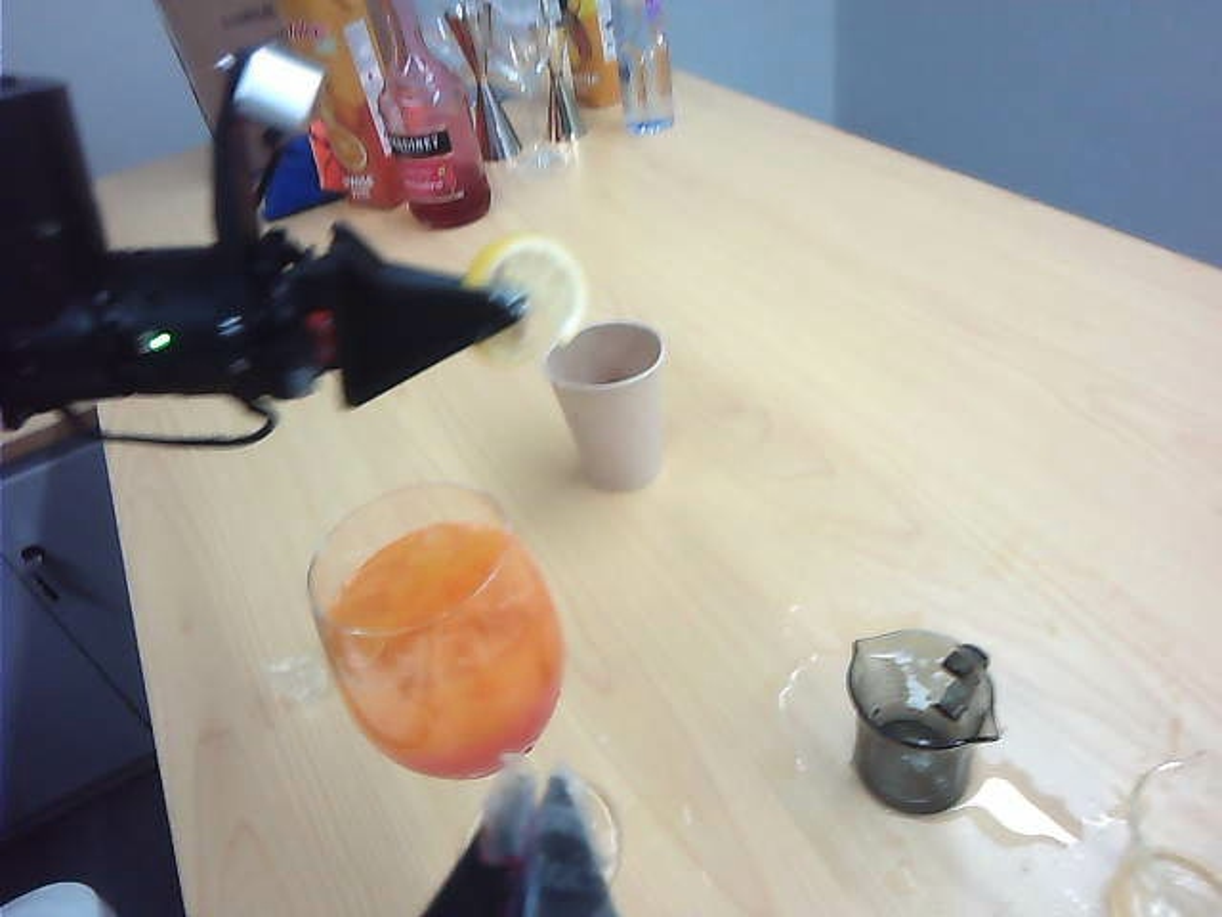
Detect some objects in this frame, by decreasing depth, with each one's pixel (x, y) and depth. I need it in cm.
- metal jigger: [566, 123]; 105.8 cm
- metal jigger: [499, 140]; 103.4 cm
- clear glass: [661, 79]; 102.5 cm
- clear glass: [524, 42]; 99.3 cm
- clear plastic bottle: [424, 107]; 85.6 cm
- beige cup: [606, 383]; 57.6 cm
- clear glass: [923, 700]; 38.3 cm
- clear glass: [440, 635]; 26.2 cm

